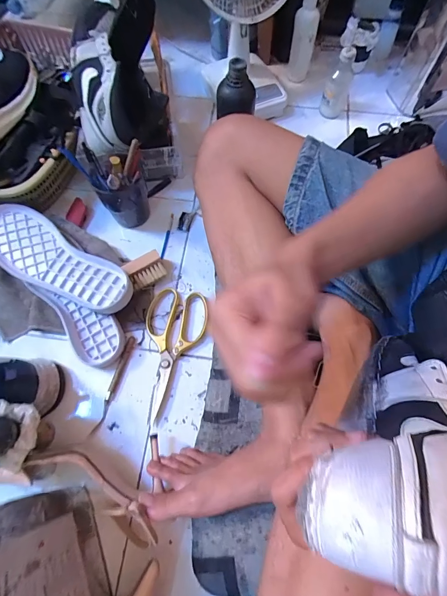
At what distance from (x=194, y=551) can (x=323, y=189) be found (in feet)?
1.511

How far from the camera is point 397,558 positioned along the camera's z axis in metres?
0.146

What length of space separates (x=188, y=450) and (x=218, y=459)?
0.043m

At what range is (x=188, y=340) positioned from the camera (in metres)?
0.499

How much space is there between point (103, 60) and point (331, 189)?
1.347 feet

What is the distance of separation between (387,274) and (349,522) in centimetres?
30.0

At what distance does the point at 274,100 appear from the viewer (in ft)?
2.189

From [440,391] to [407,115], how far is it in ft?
2.295

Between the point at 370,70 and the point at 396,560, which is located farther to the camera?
the point at 370,70

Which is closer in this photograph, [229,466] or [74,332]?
[229,466]

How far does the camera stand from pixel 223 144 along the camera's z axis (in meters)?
0.422

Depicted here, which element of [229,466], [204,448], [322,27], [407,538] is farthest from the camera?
[322,27]

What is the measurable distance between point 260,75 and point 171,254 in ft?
1.466

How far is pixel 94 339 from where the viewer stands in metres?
0.493

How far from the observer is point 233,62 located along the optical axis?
49.7cm

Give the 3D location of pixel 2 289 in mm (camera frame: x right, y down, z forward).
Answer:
(-348, -14, 503)

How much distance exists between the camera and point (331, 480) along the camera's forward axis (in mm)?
173

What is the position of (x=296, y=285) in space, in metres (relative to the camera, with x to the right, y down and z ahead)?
(0.047, -0.008, 0.206)

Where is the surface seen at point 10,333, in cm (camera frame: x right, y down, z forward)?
(-33.3, 5.6, 50.1)

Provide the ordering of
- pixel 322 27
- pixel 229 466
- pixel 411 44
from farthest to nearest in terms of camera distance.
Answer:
1. pixel 322 27
2. pixel 411 44
3. pixel 229 466

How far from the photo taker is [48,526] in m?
0.325

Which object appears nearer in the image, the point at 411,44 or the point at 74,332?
the point at 74,332

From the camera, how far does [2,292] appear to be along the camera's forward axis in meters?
0.502
